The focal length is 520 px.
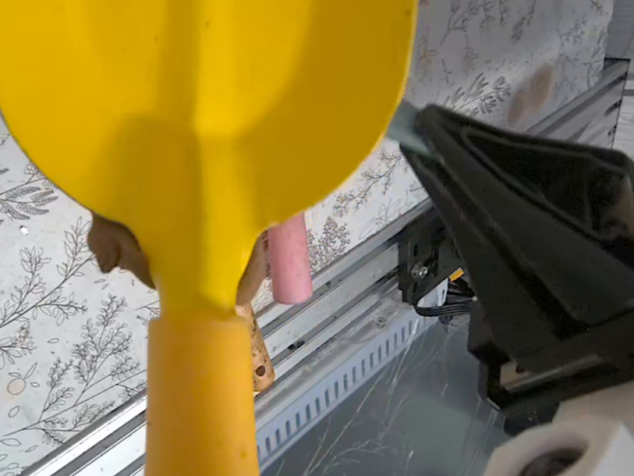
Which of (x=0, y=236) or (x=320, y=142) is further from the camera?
(x=0, y=236)

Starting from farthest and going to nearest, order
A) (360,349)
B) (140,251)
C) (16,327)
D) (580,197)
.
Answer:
(360,349) → (16,327) → (580,197) → (140,251)

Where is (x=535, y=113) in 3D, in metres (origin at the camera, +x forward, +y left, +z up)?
(0.589, -0.205, 0.113)

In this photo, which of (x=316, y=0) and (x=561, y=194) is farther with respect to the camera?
(x=561, y=194)

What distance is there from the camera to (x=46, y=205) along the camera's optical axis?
0.752 ft

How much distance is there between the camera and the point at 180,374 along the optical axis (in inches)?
3.25

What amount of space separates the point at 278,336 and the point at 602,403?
229 mm

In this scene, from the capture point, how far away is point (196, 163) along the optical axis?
0.099 metres

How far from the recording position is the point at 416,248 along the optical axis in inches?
18.77

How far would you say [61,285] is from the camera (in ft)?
0.805

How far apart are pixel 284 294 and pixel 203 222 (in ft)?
0.790

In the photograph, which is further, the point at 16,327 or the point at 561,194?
the point at 16,327

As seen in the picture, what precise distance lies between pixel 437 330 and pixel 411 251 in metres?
0.127

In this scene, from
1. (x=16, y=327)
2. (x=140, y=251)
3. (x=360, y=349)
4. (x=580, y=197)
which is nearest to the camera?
(x=140, y=251)

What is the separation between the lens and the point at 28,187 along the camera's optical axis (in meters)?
0.220

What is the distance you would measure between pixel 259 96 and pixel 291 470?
39.9cm

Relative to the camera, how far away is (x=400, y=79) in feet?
0.334

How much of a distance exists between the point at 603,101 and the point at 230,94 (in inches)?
27.04

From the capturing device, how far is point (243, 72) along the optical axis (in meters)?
0.105

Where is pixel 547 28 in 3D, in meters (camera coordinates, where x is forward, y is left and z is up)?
(0.553, -0.201, 0.178)

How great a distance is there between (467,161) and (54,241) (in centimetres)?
18.2

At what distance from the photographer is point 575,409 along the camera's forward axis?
0.202 m

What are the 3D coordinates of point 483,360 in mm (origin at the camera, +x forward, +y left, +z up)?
(233, -65, -47)
